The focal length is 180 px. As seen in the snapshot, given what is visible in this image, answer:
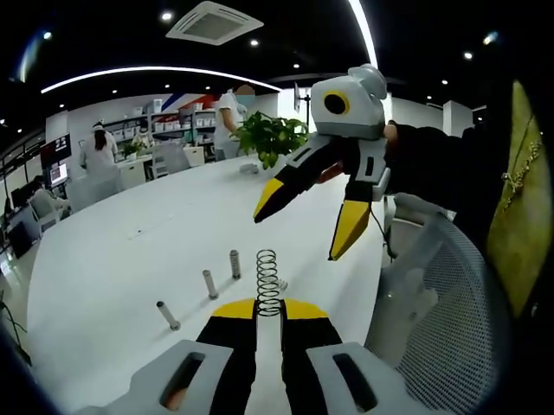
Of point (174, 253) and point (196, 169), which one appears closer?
point (174, 253)

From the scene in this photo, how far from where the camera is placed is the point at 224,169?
3.750ft

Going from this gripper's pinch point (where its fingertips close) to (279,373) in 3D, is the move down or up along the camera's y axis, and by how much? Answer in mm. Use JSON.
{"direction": "down", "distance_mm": 134}

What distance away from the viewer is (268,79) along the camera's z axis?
431.2 cm

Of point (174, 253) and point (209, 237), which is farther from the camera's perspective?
point (209, 237)

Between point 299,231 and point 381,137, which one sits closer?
point 381,137

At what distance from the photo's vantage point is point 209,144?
458.2cm

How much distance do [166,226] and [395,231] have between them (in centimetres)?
127.5

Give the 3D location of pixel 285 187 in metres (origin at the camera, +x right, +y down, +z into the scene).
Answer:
(0.012, -0.028, 0.182)

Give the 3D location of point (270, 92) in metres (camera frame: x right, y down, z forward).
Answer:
(-0.080, -4.090, 5.081)

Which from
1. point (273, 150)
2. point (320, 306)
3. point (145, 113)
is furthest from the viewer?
point (145, 113)

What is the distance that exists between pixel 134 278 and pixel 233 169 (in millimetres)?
927

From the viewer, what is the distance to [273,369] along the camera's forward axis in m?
0.166

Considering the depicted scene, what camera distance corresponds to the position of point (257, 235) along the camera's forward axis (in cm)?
44.2

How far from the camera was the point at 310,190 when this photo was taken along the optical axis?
29.76 inches

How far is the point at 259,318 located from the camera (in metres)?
0.239

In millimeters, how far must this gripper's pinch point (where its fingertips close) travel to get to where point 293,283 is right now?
203

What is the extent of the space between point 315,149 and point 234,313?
0.177 m

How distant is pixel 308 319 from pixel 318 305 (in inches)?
8.35

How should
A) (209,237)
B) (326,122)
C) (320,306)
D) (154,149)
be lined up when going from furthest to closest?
(154,149), (209,237), (320,306), (326,122)

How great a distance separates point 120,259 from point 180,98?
5.921 meters

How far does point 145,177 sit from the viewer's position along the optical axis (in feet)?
8.046

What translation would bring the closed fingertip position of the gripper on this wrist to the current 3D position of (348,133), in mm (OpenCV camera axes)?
(77, -146, 54)

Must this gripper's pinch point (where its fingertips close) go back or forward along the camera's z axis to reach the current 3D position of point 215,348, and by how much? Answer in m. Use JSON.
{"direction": "back", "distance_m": 0.062}

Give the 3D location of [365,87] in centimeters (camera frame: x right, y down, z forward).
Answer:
(8.9, -12.3, 12.8)

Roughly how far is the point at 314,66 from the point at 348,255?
16.428ft

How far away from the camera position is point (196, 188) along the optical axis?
785 mm
